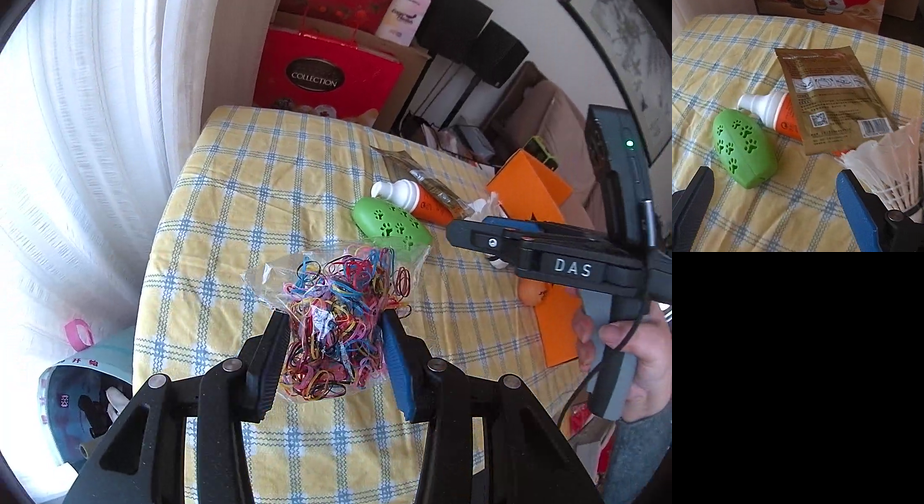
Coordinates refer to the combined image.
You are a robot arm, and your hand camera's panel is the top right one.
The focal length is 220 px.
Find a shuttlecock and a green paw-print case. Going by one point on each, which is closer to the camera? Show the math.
Shuttlecock: at (891, 161), depth: about 12.0 cm
Green paw-print case: at (744, 147), depth: about 16.6 cm
Compare the depths: 12.0 < 16.6
Closer: shuttlecock
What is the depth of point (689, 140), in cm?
20.6
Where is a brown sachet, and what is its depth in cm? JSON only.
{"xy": [834, 97], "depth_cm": 17.2}
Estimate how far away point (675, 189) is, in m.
0.183
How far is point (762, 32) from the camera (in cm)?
25.8
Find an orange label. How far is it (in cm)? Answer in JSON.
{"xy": [789, 120], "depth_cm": 16.7}
